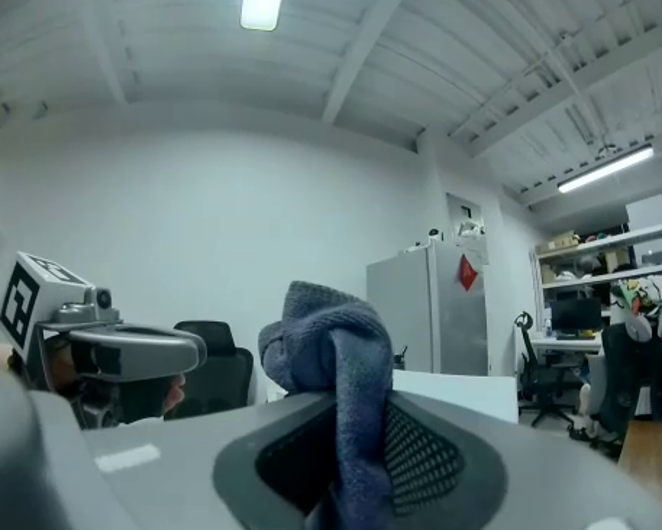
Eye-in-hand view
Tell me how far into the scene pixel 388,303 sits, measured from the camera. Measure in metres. That's 1.168 metres.
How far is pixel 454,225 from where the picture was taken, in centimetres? Around 157.1 centimetres.
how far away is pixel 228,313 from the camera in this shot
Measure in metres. Maybe 1.217 metres.
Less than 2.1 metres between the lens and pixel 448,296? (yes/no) Yes.
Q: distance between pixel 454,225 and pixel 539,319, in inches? Around 81.1 inches, point to point.
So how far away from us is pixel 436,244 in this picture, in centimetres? Somewhere near 93.7 centimetres.
